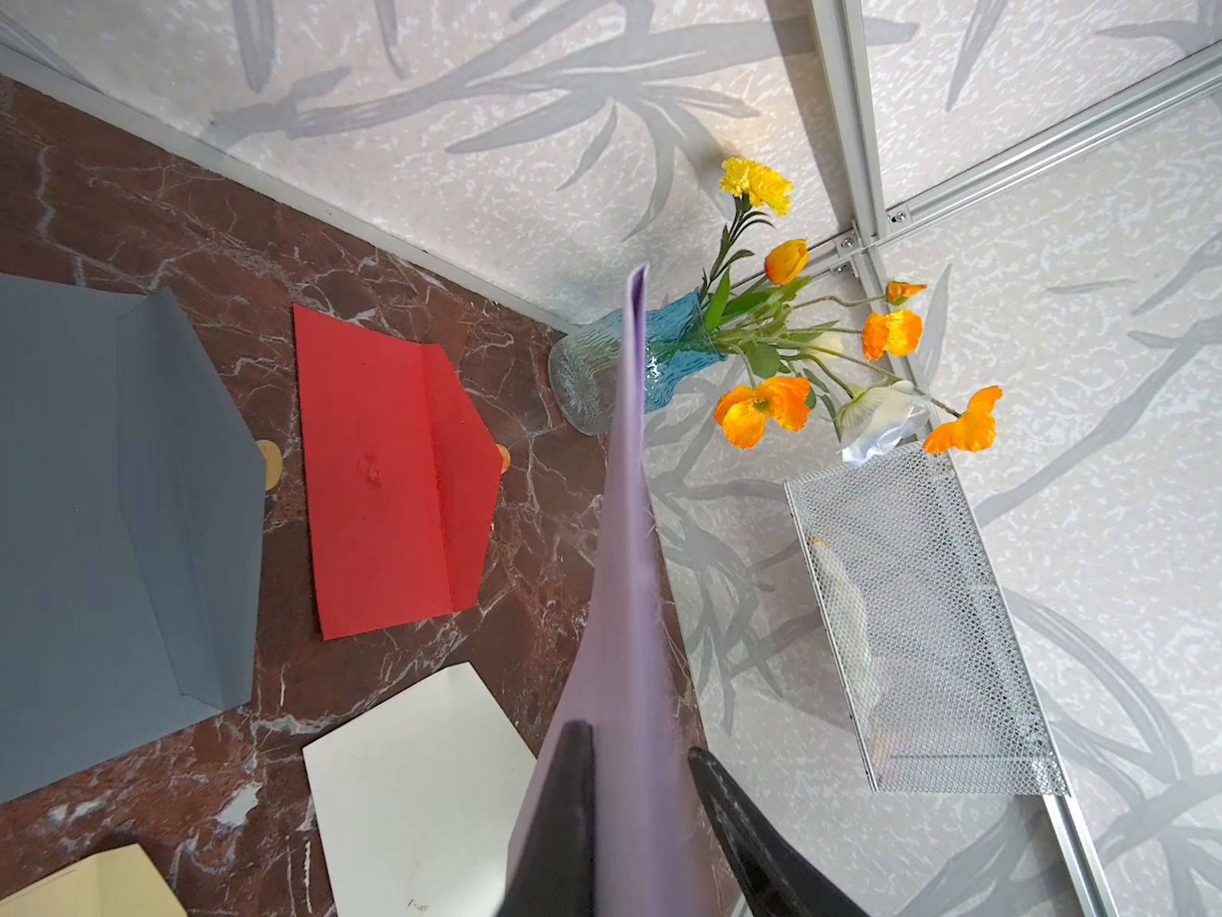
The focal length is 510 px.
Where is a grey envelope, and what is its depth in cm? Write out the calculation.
Position in the image: (27, 516)
Opposite edges: (73, 286), (73, 774)
Span in the image = 774 - 286 = 488 px
True span ~ 22.2 cm
Depth = focal length * true span / span in the image = 510 * 22.2 / 488 = 23.2 cm
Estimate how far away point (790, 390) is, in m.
0.395
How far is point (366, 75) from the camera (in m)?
0.362
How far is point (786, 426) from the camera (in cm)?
41.0
